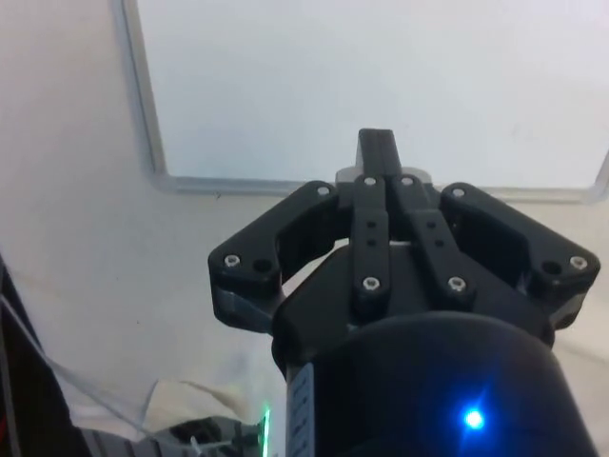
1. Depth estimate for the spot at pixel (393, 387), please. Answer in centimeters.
About 10.6 centimeters from the camera.
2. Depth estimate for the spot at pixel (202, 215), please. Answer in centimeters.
About 54.9 centimeters from the camera.
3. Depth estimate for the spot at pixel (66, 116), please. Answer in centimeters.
About 47.6 centimeters from the camera.
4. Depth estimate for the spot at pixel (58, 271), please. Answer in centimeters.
About 60.6 centimeters from the camera.
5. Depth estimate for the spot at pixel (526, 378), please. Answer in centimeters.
About 10.8 centimeters from the camera.
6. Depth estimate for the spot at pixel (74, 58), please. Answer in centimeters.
About 44.0 centimeters from the camera.
